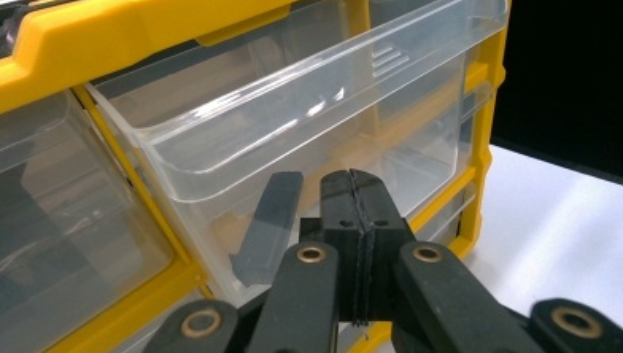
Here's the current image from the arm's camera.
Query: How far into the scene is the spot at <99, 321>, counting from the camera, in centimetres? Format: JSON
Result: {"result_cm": 13.1}
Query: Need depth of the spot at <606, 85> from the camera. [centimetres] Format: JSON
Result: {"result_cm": 100.0}
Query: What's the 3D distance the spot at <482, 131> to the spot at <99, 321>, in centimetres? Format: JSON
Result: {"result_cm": 28.2}
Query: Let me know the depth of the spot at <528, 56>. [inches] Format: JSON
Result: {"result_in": 43.3}
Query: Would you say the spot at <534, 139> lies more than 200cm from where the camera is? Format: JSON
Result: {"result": false}
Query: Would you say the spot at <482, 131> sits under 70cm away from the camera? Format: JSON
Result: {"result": true}
